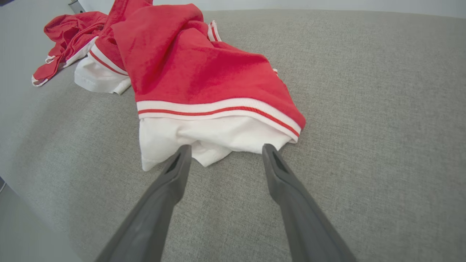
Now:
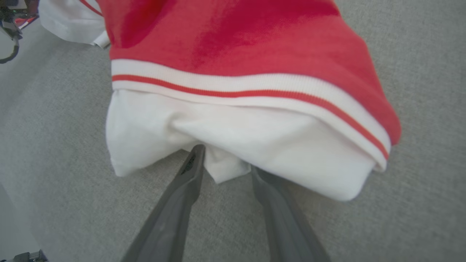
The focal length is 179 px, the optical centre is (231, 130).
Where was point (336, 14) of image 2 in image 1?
[266, 61]
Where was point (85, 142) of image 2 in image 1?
[115, 158]
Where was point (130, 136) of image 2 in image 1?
[154, 142]
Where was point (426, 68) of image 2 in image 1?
[326, 83]
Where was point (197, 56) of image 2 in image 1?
[188, 94]
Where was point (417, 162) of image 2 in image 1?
[319, 137]
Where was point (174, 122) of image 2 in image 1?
[179, 131]
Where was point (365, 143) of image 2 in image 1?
[280, 127]
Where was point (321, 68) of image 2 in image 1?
[253, 93]
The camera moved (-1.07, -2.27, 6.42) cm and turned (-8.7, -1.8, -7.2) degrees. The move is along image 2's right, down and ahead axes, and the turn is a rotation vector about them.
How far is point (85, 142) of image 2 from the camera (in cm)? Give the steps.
In image 1: (115, 158)
Lens distortion: small
With the camera's turn undone = (115, 158) rotated by (8.7, 1.8, 7.2) degrees = (123, 116)
Parallax in x = 123 - 85 = 38 px
Pixels from centre = 123 - 231 = -108 px
Depth = (focal length * move right - pixels from centre * move ahead) / parallax = (179 * (-1.07) - (-108) * 6.42) / 38 = (-191.53 - (-693.36)) / 38 = 501.83 / 38 = 13.2 cm
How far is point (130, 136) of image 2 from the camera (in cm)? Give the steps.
In image 1: (154, 142)
Lens distortion: small
With the camera's turn undone = (154, 142) rotated by (8.7, 1.8, 7.2) degrees = (161, 106)
Parallax in x = 161 - 130 = 31 px
Pixels from centre = 161 - 231 = -70 px
Depth = (focal length * move right - pixels from centre * move ahead) / parallax = (179 * (-1.07) - (-70) * 6.42) / 31 = (-191.53 - (-449.4)) / 31 = 257.87 / 31 = 8.3 cm
